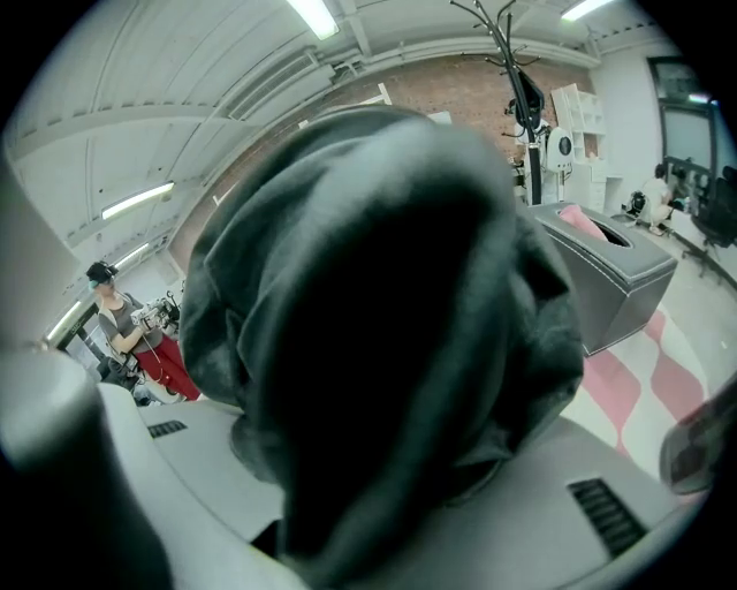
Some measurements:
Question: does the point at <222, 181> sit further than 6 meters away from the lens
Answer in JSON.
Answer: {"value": false}

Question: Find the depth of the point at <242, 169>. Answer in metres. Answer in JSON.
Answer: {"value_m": 2.41}

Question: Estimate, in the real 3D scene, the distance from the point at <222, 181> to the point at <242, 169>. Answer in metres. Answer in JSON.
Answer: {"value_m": 0.63}

